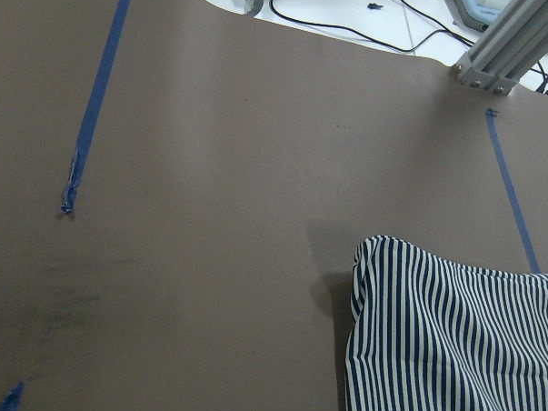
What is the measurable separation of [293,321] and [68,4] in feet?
1.115

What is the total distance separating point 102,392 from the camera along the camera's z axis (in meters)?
0.245

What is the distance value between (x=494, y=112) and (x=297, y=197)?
286 mm

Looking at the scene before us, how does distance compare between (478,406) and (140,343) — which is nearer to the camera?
(140,343)

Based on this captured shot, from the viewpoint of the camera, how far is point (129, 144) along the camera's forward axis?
33.0 centimetres

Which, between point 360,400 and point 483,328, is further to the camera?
point 483,328

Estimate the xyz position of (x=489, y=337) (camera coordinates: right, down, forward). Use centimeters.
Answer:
(16.9, 10.4, 32.9)

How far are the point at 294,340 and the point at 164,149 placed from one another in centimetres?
17.7

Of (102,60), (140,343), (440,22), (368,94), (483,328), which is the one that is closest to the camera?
(140,343)

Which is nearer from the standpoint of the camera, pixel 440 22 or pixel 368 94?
pixel 368 94

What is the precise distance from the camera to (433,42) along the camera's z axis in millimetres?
708

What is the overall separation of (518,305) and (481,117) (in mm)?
217

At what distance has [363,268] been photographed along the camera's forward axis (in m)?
0.311

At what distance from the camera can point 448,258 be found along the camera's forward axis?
36.8 centimetres

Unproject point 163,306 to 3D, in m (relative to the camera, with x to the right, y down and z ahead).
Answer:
(-0.073, 0.067, 0.278)

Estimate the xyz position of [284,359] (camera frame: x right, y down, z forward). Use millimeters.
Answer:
(7, 104, 284)

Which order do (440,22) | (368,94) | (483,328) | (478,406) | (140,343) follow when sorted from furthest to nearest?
1. (440,22)
2. (368,94)
3. (483,328)
4. (478,406)
5. (140,343)

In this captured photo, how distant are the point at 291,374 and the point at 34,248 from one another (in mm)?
186

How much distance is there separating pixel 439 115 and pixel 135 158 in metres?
0.317

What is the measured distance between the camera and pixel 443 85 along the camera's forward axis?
1.569ft

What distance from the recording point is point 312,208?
35.0 cm

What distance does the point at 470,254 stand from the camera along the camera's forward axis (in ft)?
1.232

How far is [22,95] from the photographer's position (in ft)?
1.064
